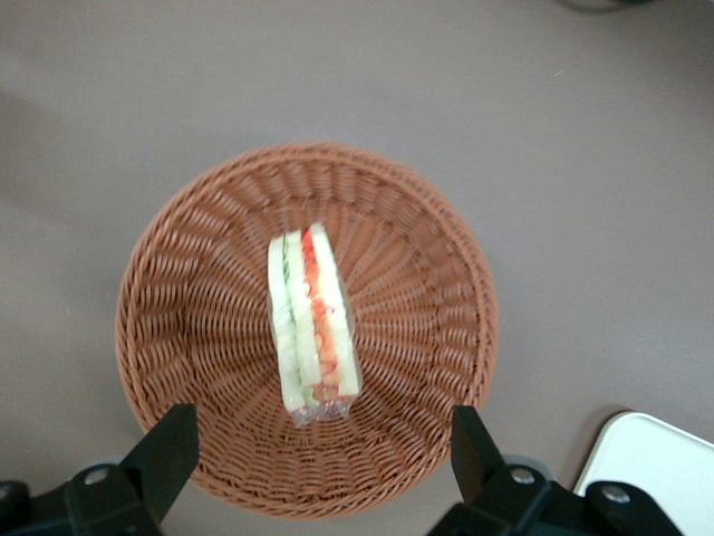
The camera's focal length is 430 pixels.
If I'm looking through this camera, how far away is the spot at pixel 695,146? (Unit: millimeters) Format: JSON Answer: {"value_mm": 415}
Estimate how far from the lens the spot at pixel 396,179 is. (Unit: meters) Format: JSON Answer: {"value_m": 0.332}
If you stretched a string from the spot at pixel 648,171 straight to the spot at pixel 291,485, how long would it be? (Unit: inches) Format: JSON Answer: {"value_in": 17.1}
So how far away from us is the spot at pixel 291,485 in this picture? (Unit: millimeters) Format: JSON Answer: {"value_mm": 353}
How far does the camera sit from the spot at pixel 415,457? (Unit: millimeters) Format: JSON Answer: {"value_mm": 351}
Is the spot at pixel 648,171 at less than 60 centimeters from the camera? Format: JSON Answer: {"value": true}
